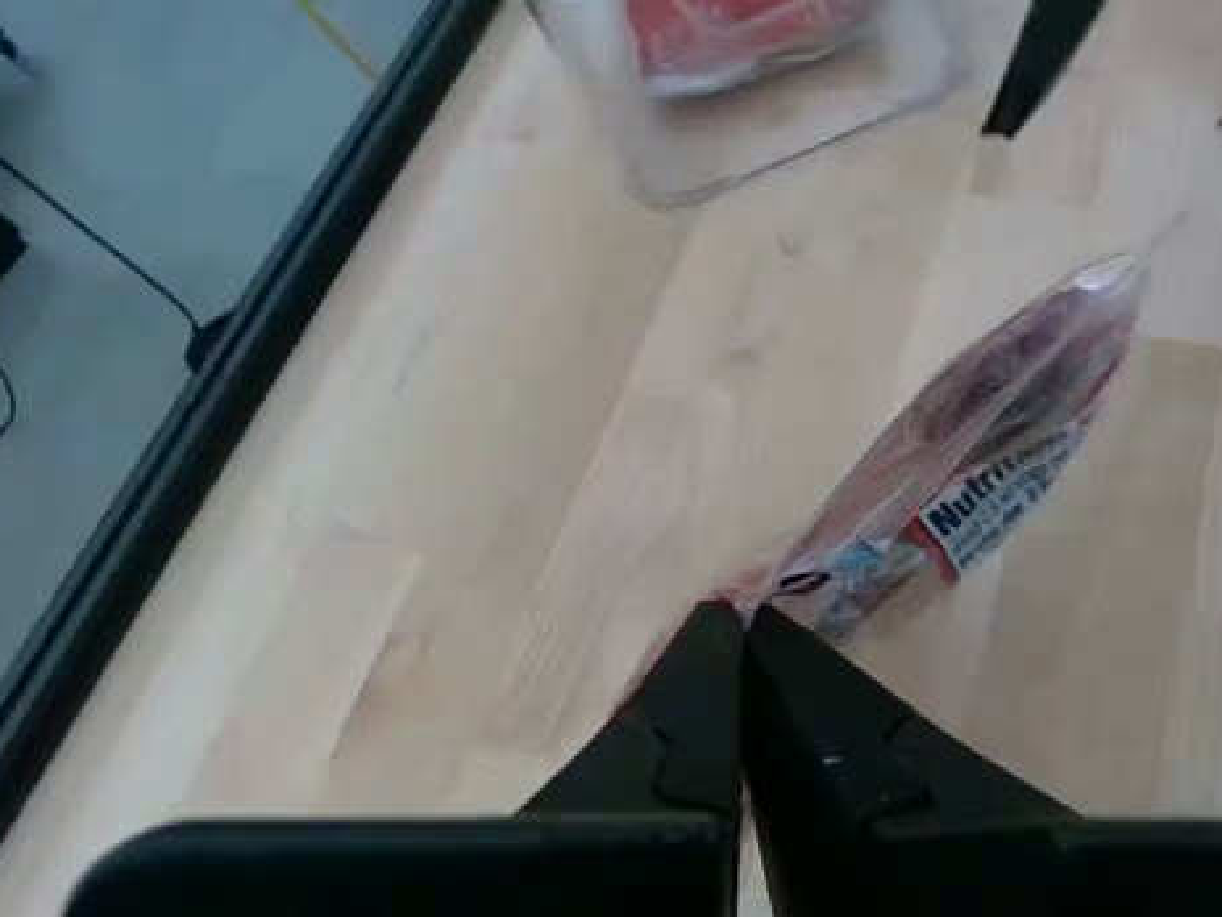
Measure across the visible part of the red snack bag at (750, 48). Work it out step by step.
Real span ≈ 7.9 cm
Edges: (636, 48), (836, 48)
Span in pixels = 836 − 636 = 200 px
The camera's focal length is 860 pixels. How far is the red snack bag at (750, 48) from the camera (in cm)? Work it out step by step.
Distance = focal length × real span / span in pixels = 860 × 7.9 / 200 = 34.0 cm
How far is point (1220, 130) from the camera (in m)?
0.290
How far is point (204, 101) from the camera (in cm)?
215.8
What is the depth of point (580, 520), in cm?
29.5
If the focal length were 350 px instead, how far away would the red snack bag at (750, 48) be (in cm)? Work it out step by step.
Distance = focal length × real span / span in pixels = 350 × 7.9 / 200 = 13.8 cm
